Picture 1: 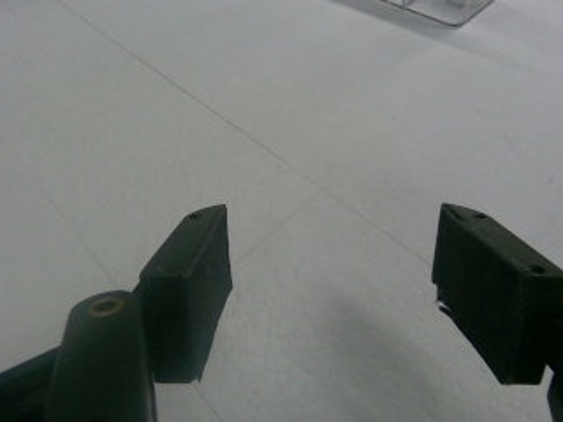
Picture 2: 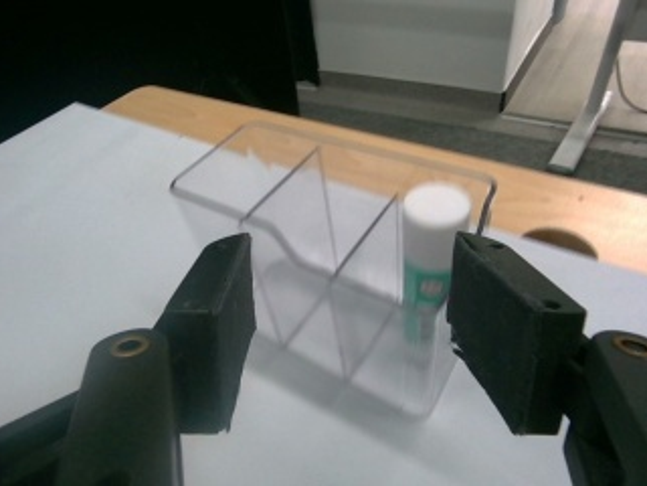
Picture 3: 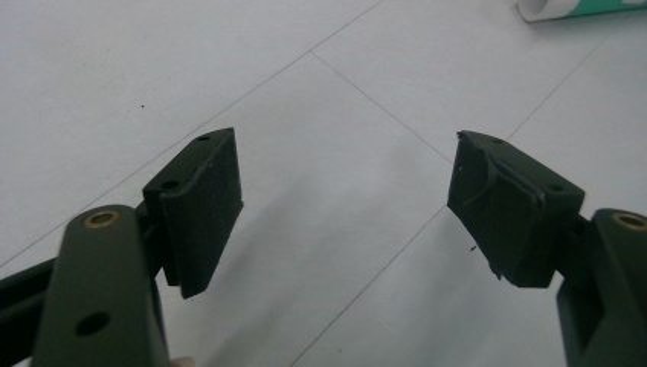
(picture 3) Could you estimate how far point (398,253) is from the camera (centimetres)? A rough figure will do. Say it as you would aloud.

Eleven centimetres.

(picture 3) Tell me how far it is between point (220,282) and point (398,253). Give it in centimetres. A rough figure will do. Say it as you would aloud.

Six centimetres.

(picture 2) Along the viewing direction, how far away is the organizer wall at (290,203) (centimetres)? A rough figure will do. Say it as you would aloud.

Twenty-one centimetres.

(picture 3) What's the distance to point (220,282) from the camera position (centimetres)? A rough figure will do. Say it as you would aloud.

Eleven centimetres.

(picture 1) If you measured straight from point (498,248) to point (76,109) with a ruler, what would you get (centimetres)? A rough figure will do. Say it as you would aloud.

Twenty-three centimetres.

